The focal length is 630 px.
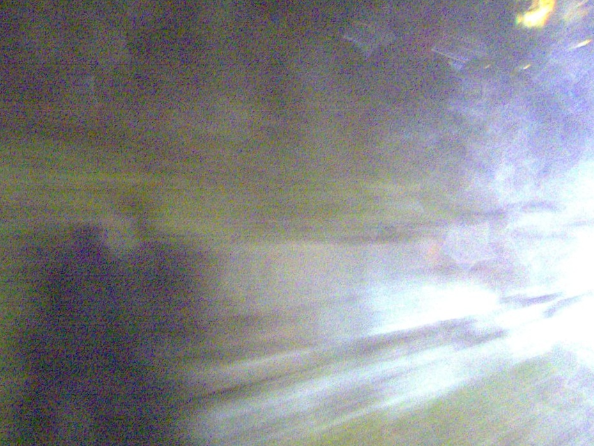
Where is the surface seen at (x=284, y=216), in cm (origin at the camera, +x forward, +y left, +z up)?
(664, 15, 7)

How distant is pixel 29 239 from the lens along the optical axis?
4366 millimetres

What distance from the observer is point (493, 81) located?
14.3m

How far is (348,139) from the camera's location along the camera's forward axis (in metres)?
8.99

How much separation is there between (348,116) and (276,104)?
1599 millimetres

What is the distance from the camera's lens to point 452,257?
189 inches

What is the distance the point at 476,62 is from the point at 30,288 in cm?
1090

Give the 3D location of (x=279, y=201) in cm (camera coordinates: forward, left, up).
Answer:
(678, 21, 21)

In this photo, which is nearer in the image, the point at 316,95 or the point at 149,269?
the point at 149,269

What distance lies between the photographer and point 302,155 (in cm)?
786

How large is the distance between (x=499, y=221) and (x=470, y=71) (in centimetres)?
838

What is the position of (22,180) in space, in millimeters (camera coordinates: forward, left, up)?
(4743, 2171, 326)

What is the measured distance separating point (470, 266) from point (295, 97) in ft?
14.1

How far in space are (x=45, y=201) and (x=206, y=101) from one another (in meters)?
3.07

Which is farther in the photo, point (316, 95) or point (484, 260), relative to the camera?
point (316, 95)

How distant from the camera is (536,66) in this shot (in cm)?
1499

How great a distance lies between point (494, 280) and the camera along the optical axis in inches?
211

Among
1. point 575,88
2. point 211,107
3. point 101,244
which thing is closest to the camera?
point 101,244

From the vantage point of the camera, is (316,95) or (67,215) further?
(316,95)

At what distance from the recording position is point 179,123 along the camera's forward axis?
6852 millimetres

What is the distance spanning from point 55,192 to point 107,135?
1.28 m

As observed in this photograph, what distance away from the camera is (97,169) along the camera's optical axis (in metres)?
5.38

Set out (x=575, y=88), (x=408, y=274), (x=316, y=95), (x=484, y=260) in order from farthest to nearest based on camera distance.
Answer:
(x=575, y=88), (x=316, y=95), (x=484, y=260), (x=408, y=274)
